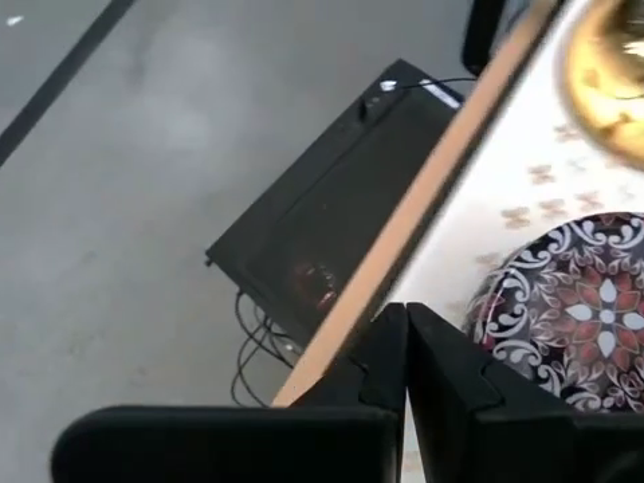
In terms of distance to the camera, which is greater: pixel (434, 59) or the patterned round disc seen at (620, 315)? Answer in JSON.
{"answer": "pixel (434, 59)"}

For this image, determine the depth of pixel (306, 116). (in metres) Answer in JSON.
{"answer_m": 1.25}

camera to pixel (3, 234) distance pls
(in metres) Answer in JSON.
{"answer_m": 1.29}

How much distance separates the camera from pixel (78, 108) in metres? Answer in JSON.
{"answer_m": 1.36}

